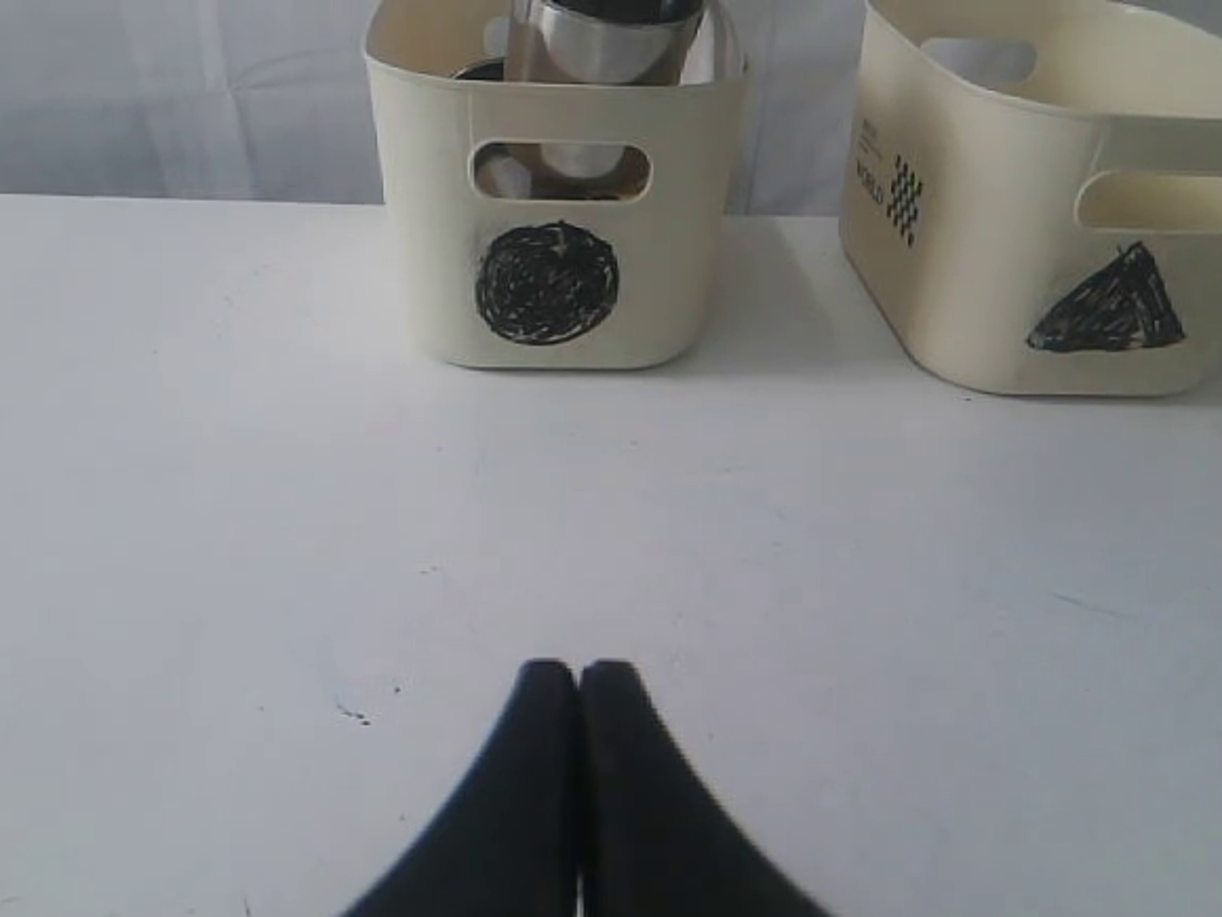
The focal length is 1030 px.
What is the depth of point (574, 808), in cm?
9.1
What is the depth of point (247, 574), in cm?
38.7
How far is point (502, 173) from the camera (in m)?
0.457
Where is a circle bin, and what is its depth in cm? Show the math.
Pixel: (517, 279)
Edges: (384, 184), (727, 184)
Span in the image = 727 − 384 = 343 px
Physical span ≈ 15.7 cm
Depth = focal length × physical span / span in the image = 1030 × 15.7 / 343 = 47.1 cm
